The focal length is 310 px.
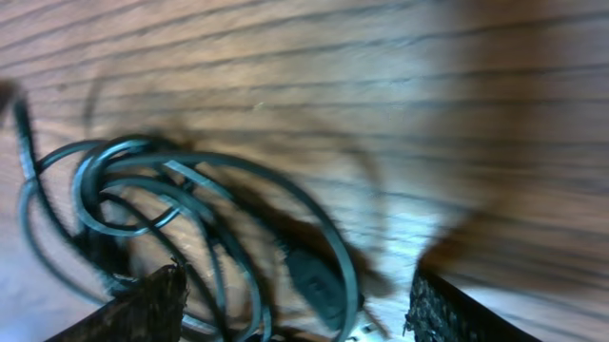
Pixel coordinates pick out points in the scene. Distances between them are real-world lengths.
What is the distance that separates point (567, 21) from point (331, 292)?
97 millimetres

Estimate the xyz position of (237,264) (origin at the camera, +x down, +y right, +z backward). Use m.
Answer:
(0.040, -0.027, -0.128)

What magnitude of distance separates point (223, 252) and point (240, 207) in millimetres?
28

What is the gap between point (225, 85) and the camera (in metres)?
0.097

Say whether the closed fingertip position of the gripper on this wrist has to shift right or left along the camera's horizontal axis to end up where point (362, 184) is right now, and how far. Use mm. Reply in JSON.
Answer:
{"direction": "right", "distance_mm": 18}

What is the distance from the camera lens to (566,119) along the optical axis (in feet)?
0.215

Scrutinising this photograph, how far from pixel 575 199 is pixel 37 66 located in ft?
0.637

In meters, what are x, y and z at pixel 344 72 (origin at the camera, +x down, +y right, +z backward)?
(-0.025, 0.011, -0.081)

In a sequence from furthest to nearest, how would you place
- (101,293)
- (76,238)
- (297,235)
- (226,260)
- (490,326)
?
(101,293)
(76,238)
(226,260)
(297,235)
(490,326)

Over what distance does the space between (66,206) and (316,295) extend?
15.4 cm

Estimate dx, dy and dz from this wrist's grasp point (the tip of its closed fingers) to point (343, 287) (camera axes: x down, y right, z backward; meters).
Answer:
(0.006, 0.015, -0.013)

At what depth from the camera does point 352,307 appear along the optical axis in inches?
4.25

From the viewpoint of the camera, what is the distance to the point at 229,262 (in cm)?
13.3

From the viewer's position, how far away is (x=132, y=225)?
0.142 m

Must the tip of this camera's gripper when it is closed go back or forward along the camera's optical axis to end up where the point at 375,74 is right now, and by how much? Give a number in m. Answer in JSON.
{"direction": "back", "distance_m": 0.017}

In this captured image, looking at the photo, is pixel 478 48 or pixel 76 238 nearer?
pixel 478 48

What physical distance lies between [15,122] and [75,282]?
120 mm

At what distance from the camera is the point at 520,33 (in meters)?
0.063

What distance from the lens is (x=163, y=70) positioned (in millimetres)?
105

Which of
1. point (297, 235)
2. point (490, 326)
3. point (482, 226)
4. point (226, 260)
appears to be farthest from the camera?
point (226, 260)

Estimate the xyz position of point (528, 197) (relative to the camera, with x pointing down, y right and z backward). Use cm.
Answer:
(0.7, 5.6, -7.5)

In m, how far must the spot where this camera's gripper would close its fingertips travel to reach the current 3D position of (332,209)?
0.025

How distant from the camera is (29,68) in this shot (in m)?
0.134

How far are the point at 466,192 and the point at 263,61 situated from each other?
6.6 cm

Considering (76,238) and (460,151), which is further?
(76,238)

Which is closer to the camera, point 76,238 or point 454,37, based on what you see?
point 454,37

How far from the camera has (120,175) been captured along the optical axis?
13.0cm
